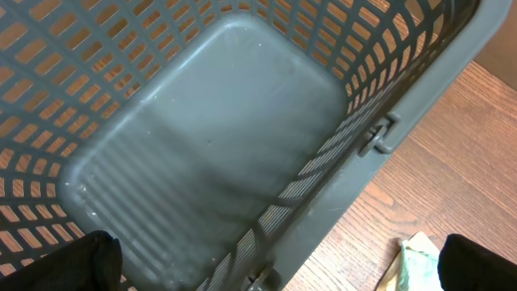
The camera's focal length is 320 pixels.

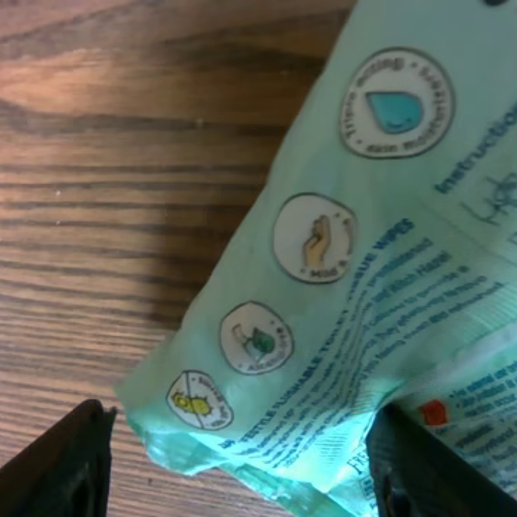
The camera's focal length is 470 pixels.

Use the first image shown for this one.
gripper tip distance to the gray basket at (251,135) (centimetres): 34.1
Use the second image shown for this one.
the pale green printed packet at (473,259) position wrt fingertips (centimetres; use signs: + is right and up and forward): (3.3, 4.2, -1.0)
